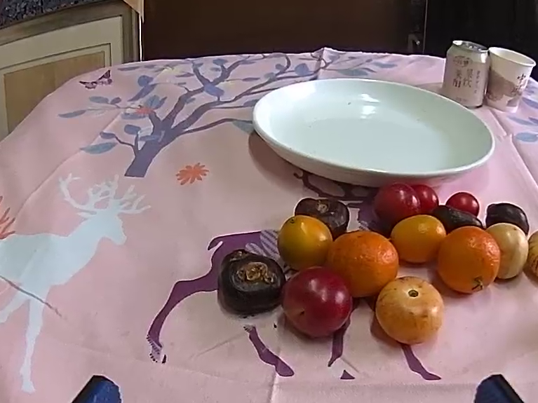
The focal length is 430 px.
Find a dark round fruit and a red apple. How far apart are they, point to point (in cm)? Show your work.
Dark round fruit: at (250, 284), depth ≈ 26.9 cm
Red apple: at (316, 296), depth ≈ 24.3 cm
Gap across the image ≈ 4.0 cm
Depth gap = 26.9 - 24.3 = 2.6 cm
Straight-line distance = √(gap across the image² + depth gap²) = √(4.0² + 2.6²) = 4.8 cm
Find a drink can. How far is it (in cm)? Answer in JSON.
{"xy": [468, 59], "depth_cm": 51.9}
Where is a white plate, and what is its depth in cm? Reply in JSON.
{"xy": [363, 132], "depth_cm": 46.5}
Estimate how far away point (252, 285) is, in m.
0.268
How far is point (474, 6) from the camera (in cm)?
105.2
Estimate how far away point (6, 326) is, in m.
0.244
